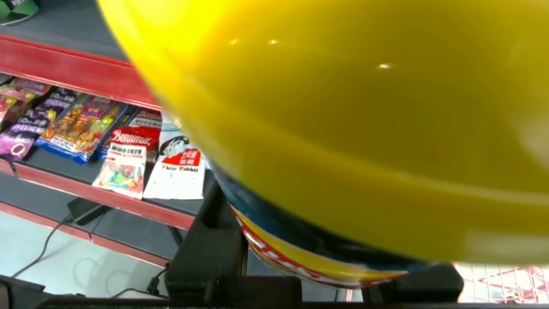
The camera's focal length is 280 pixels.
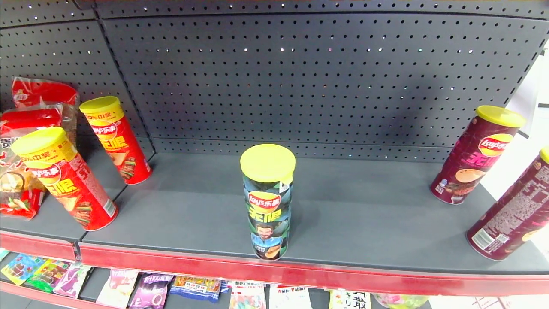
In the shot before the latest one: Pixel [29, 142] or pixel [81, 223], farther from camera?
pixel [81, 223]
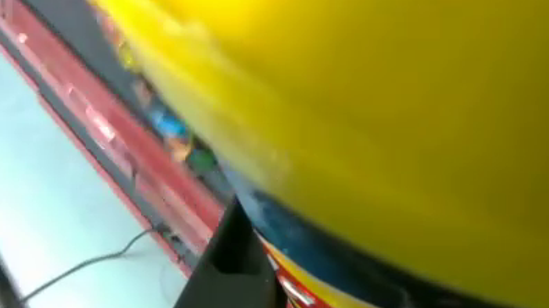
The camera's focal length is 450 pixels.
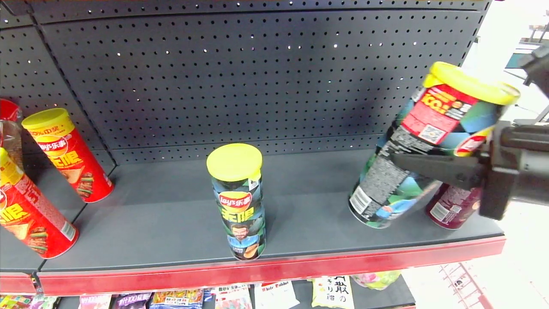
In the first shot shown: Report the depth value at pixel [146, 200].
24.6 in
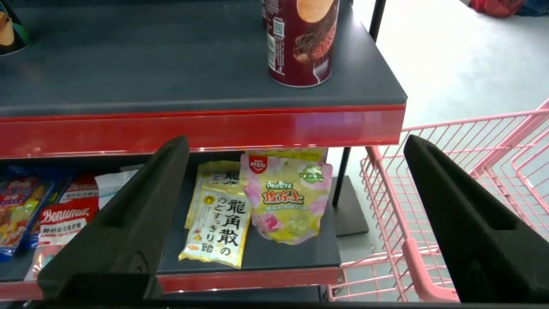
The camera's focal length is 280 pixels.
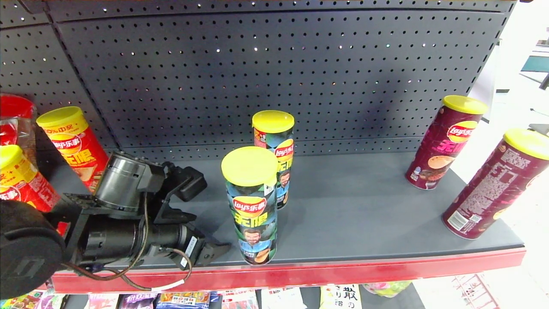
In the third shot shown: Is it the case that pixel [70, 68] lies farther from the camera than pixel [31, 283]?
no
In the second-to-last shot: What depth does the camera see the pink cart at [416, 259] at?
15.0 in
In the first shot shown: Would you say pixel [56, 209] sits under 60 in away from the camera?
yes
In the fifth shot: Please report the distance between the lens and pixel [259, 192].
22.1 in
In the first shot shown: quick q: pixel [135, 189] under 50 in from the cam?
yes
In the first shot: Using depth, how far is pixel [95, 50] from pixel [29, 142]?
24.5 in
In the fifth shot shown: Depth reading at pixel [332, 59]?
13.0 in
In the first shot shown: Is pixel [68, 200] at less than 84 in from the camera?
yes
